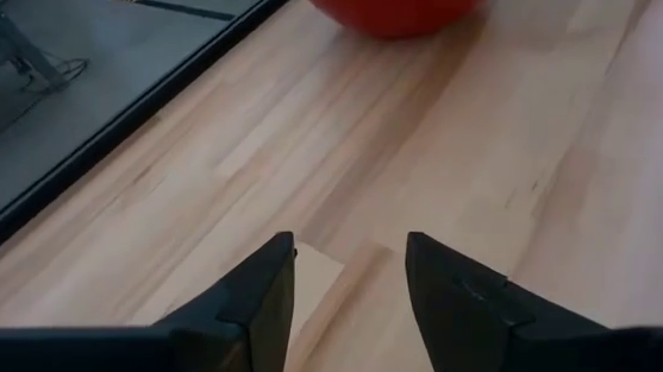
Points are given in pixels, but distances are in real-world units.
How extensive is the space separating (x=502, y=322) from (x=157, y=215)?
328 millimetres

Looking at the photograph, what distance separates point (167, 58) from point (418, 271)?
2.543 metres

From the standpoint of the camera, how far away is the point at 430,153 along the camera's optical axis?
0.316m

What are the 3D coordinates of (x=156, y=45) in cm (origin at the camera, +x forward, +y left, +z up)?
(242.9, 112.4, 90.1)

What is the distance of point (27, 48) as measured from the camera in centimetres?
228.3

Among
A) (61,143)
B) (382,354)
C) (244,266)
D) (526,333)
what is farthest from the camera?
(61,143)

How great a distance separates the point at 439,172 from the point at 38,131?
2.505m

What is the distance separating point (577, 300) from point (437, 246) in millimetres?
182

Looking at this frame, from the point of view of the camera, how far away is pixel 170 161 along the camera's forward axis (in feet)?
1.237

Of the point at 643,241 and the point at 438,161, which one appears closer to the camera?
the point at 643,241

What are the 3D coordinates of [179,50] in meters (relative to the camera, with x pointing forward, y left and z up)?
(2.320, 0.933, 0.829)

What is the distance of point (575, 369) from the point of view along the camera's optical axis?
0.155 ft

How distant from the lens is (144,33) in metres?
2.580

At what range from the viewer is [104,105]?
2124 millimetres

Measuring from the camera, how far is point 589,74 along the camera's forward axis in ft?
1.097

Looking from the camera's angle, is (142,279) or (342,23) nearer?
(142,279)

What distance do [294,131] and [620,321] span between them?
27.8 cm

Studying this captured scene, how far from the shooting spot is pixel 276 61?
17.65 inches

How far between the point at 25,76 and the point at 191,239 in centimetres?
308.4

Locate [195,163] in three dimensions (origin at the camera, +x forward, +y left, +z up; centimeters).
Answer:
(36.7, 13.1, 2.2)

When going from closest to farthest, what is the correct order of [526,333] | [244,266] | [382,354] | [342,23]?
[526,333]
[244,266]
[382,354]
[342,23]

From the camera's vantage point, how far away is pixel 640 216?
249 millimetres

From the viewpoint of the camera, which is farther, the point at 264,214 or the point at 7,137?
the point at 7,137
